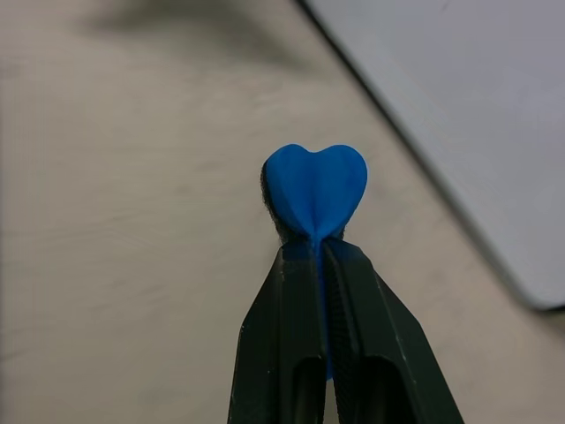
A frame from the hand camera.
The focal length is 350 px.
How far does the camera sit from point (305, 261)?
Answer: Approx. 3.1 inches
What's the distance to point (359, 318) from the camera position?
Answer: Approx. 2.6 inches
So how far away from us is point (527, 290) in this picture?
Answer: Approx. 6.8 inches
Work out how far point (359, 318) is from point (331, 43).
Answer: Approx. 8.2 inches
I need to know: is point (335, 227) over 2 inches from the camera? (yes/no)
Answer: Yes
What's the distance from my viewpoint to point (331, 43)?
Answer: Approx. 8.9 inches
